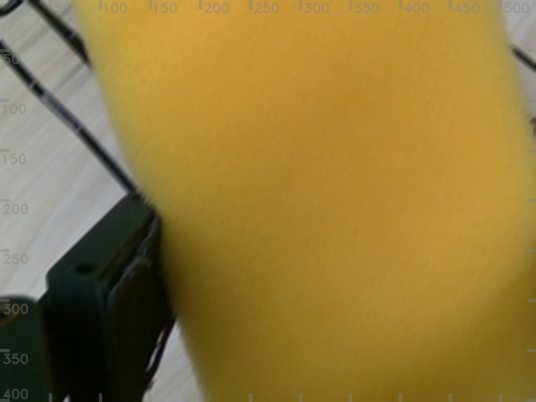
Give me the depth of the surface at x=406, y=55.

~0.077 metres

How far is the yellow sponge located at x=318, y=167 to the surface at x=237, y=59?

~0.023 metres

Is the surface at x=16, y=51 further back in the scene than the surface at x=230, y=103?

Yes

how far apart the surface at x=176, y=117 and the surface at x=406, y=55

~0.040 metres

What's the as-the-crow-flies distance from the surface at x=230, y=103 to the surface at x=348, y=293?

~0.038 metres

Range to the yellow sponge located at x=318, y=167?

~0.079 metres

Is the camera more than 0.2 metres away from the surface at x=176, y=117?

No

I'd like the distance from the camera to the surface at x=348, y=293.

~0.079 metres

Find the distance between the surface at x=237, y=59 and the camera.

~0.080 metres

